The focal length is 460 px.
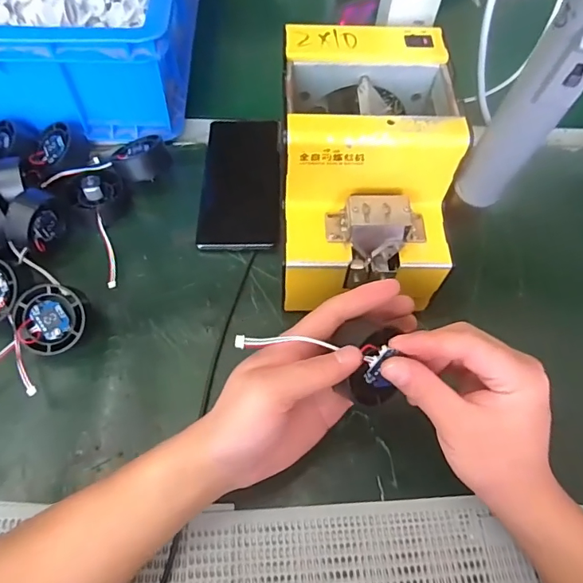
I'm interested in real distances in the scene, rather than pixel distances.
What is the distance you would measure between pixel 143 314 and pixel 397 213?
0.23m

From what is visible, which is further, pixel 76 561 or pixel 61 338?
pixel 61 338

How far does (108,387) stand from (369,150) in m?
0.26

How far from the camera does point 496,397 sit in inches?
10.13

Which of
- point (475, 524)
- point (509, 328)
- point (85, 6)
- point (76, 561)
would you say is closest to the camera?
point (76, 561)

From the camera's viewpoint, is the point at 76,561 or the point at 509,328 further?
the point at 509,328

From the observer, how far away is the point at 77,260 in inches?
16.28

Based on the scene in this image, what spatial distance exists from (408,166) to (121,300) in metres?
0.26

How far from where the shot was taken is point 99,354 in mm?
371

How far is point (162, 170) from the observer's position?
1.500 feet

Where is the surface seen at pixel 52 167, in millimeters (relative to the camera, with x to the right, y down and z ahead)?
(-229, -118, 441)

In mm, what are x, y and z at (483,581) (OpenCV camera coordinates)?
(126, 191, 304)

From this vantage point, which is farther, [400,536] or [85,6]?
[85,6]

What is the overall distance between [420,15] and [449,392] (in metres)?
0.31

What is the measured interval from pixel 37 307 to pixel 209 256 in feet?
0.48

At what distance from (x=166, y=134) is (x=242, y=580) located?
402 millimetres

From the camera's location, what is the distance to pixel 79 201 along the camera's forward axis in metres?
0.42

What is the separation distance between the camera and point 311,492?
0.33m

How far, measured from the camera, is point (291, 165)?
1.046ft

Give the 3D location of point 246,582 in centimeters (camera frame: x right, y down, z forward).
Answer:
(-2.9, 18.9, 29.9)

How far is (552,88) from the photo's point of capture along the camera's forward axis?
9.23 inches

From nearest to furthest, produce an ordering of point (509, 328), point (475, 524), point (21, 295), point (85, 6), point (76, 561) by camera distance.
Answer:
point (76, 561), point (475, 524), point (21, 295), point (509, 328), point (85, 6)

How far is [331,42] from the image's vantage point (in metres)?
0.34
